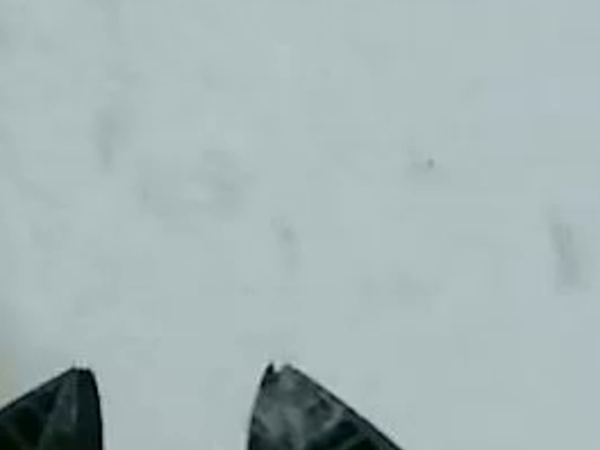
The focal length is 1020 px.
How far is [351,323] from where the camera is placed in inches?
7.79

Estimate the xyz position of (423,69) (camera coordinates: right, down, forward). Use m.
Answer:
(0.025, -0.032, 0.221)

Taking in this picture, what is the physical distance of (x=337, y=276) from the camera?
0.200m

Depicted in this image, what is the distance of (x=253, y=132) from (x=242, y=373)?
47mm

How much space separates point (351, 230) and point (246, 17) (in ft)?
0.154

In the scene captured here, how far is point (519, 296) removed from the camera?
216 mm

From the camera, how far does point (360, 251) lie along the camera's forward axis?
204 millimetres

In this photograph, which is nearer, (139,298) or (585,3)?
(139,298)

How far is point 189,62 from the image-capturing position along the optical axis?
0.198 metres

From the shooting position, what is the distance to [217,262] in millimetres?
189

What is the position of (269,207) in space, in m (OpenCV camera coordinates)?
(-0.006, -0.003, 0.197)

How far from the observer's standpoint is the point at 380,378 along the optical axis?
197 mm

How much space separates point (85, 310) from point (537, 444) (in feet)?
0.314

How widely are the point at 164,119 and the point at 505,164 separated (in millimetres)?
75

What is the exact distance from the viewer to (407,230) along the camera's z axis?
209 millimetres

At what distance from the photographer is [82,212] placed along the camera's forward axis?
18.0 centimetres

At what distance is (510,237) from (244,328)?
0.208 ft

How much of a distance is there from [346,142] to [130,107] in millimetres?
45

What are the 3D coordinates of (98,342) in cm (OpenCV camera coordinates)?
(-3.5, 2.0, 17.4)

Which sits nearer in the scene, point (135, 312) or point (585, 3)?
point (135, 312)
